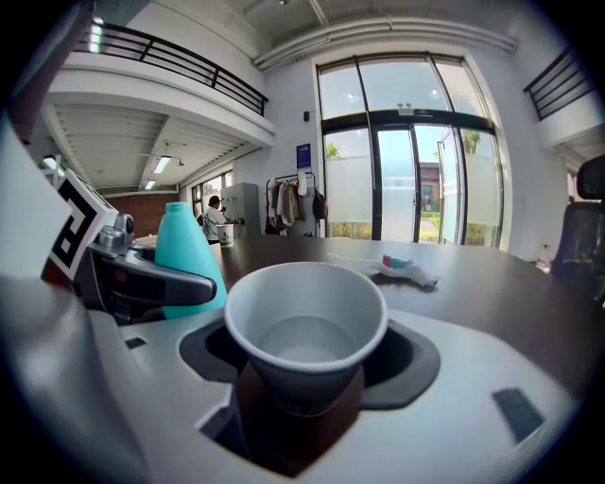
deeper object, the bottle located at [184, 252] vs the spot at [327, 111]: spot at [327, 111]
